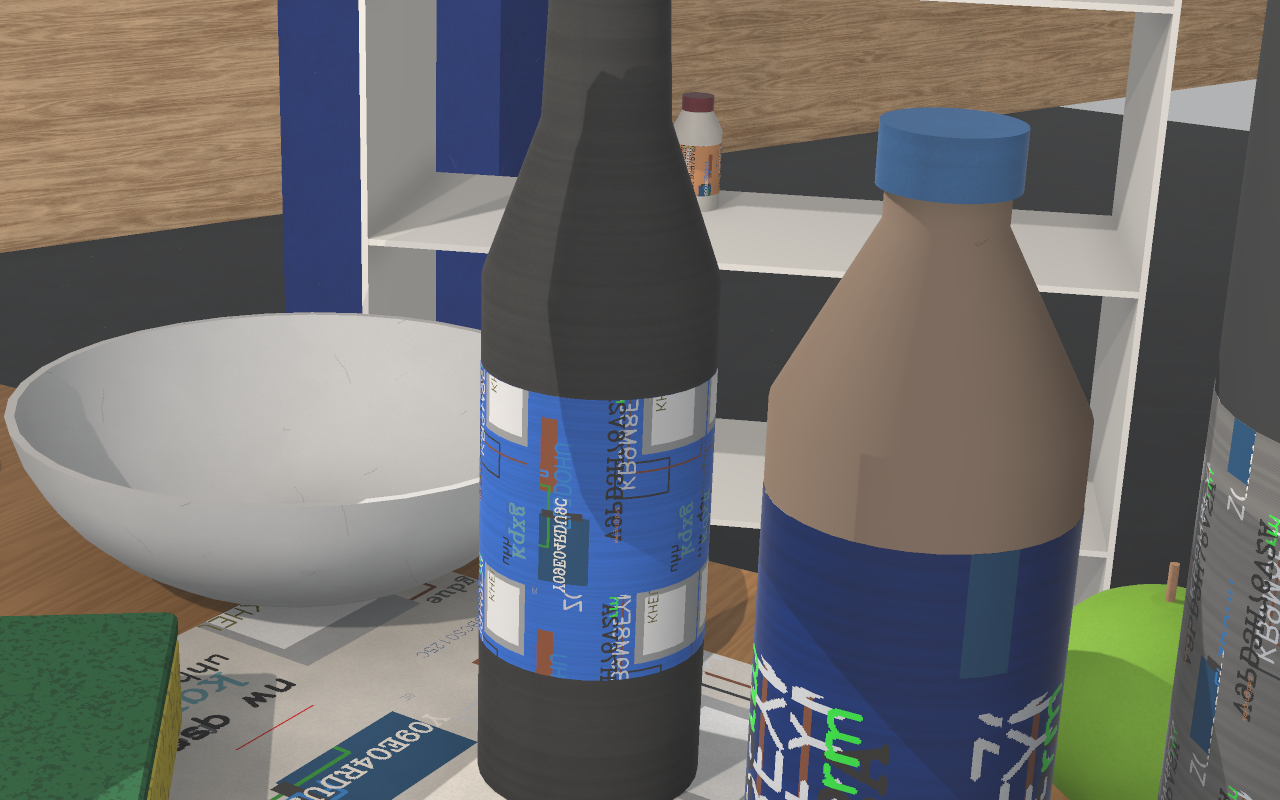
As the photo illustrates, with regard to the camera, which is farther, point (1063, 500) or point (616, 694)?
point (616, 694)

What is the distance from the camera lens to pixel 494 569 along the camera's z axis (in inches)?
20.28

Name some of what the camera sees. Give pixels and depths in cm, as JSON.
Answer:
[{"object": "bowl", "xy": [266, 444], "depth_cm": 72.6}]

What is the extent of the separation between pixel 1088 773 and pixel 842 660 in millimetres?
124

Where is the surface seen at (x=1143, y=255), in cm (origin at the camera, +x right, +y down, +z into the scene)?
(41.4, -11.9, 166.5)

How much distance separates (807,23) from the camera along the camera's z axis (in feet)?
14.22

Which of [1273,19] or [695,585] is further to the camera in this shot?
[695,585]

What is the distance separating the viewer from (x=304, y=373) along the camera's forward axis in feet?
2.42

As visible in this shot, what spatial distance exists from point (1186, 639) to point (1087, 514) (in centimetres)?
146.8

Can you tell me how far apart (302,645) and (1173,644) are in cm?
25.9

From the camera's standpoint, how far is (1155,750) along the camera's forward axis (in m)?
0.50

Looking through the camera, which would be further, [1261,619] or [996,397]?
[996,397]

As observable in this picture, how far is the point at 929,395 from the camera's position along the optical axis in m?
0.40

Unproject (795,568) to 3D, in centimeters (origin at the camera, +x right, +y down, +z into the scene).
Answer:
(3.2, 3.5, 41.7)

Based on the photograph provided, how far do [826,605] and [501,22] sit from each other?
7.356 feet

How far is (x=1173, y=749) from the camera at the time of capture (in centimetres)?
40.2

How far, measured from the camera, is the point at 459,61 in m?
2.63

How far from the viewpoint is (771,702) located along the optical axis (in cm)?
43.2
